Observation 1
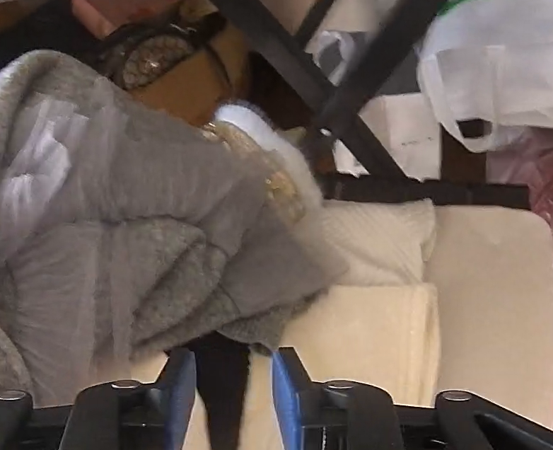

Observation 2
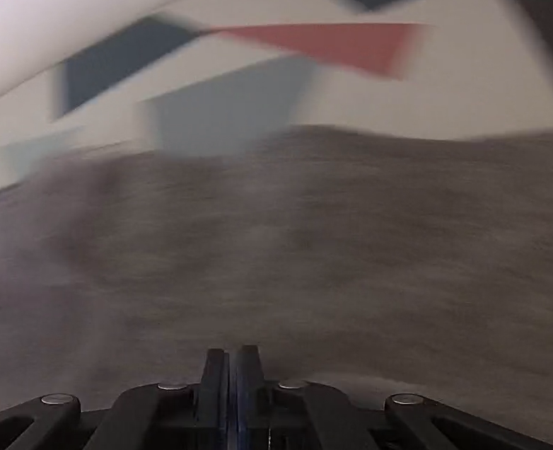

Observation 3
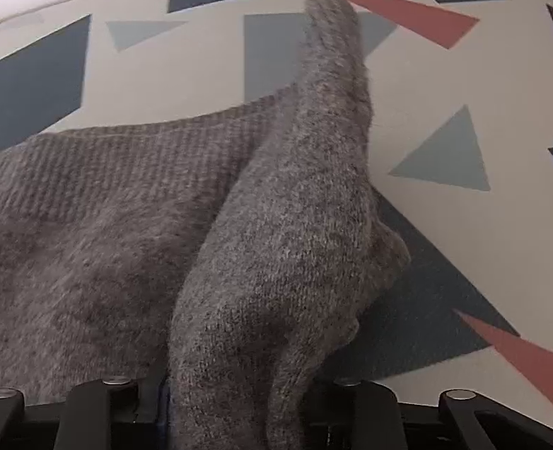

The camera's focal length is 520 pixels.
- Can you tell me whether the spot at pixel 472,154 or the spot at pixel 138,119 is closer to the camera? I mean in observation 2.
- the spot at pixel 472,154
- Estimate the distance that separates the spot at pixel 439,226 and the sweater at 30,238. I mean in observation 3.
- 17cm
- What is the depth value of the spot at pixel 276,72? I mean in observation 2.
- 29cm
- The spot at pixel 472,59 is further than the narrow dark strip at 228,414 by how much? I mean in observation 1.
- 31cm
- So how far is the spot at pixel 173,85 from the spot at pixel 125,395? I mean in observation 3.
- 25cm
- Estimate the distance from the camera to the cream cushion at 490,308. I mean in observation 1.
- 37cm
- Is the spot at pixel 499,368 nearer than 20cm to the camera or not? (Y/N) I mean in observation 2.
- Y
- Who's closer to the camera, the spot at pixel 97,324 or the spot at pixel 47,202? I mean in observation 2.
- the spot at pixel 97,324
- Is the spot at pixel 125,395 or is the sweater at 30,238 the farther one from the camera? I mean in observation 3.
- the sweater at 30,238
